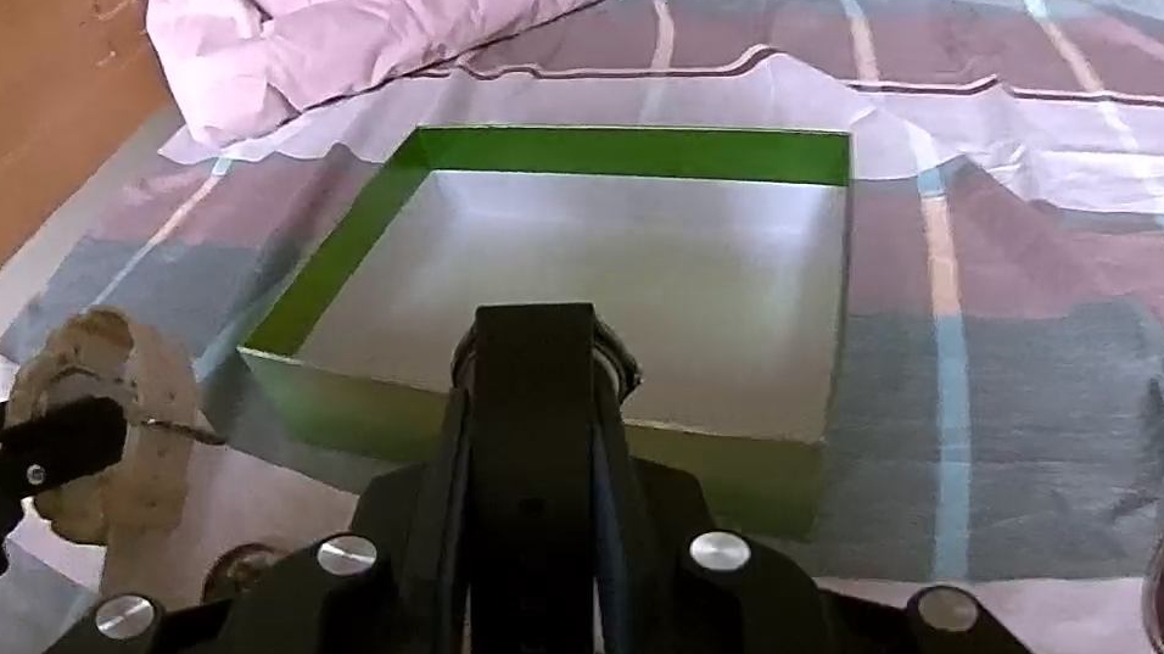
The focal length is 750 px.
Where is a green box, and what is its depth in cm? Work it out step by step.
Pixel: (712, 244)
Edges: (302, 267), (838, 338)
Apparent span = √((838 − 302)² + (338 − 267)²) = 541 px
Physical span ≈ 29.0 cm
Distance from the camera = focal length × physical span ÷ apparent span = 750 × 29.0 ÷ 541 = 40.2 cm
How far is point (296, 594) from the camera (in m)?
0.07
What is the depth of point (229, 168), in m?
0.66
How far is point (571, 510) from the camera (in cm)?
9.4
